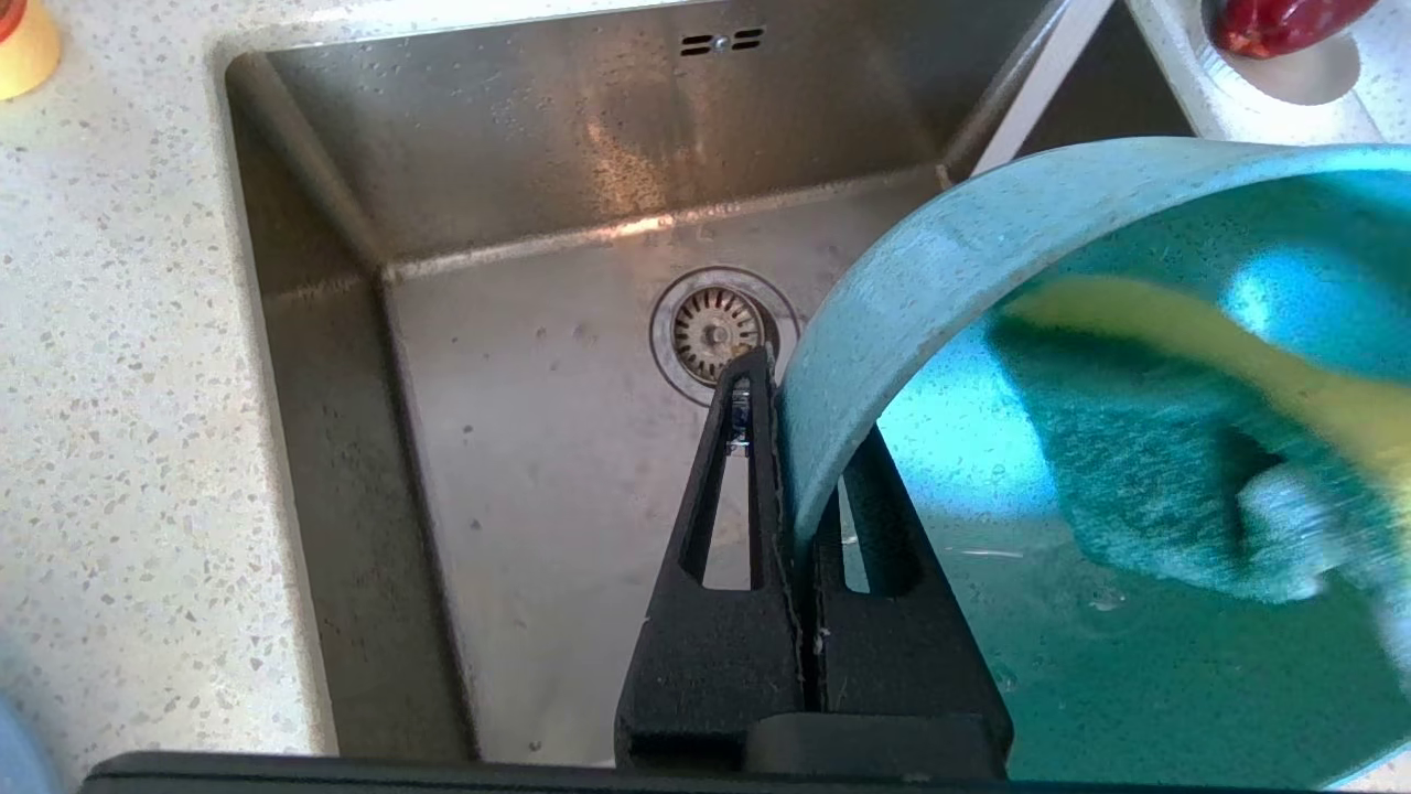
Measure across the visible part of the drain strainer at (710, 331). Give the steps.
True size: about 7.3 cm
Edges: (679, 360), (747, 299)
Size in the image = sqrt((747 - 679)^2 + (360 - 299)^2) = 91 px
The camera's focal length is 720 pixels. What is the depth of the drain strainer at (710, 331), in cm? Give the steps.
Depth = focal length * true size / size in the image = 720 * 7.3 / 91 = 57.8 cm
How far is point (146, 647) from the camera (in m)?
0.25
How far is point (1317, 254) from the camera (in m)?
0.12
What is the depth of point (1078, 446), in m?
0.16
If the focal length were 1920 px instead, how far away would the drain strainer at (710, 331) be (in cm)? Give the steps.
Depth = focal length * true size / size in the image = 1920 * 7.3 / 91 = 154.0 cm
